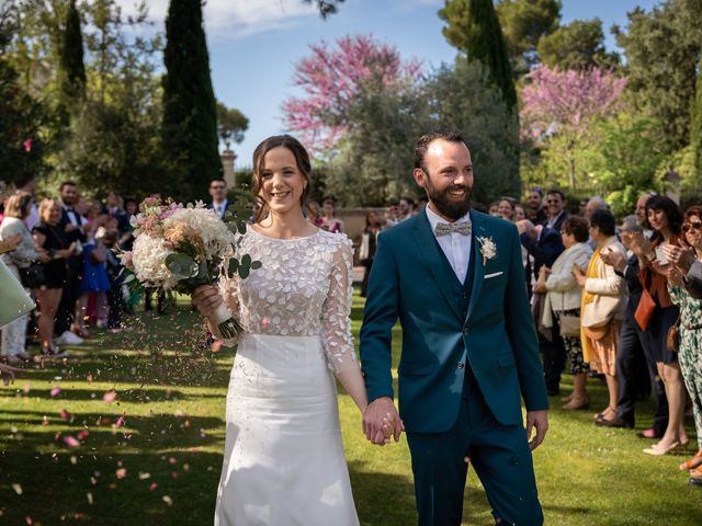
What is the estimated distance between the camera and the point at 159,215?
366 cm

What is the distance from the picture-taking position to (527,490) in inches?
132

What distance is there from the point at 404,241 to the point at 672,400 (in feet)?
12.7

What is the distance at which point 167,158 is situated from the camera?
24.1 metres

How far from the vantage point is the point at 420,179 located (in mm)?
3654

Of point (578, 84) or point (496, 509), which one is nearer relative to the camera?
point (496, 509)

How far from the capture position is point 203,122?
2497cm

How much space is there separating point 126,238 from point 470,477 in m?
8.97

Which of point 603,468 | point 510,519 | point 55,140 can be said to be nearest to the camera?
point 510,519

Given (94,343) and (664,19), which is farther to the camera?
(664,19)

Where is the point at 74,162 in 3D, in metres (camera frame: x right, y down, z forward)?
(-8.21, -2.98, 24.00)

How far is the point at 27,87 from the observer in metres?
27.7

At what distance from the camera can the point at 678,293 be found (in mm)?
5887

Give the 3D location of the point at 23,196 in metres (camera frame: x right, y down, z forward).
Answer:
(-3.91, -0.79, 9.67)

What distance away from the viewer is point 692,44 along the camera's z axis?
38469 mm

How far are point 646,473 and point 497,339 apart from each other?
10.6 feet

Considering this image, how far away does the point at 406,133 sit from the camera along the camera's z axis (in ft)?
101

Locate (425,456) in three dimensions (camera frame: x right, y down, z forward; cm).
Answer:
(31, 82, 344)

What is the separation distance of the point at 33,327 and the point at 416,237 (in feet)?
31.4

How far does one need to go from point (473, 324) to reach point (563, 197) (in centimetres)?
682

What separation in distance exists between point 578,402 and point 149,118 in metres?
19.5

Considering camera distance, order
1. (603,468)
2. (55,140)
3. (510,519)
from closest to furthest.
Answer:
(510,519), (603,468), (55,140)
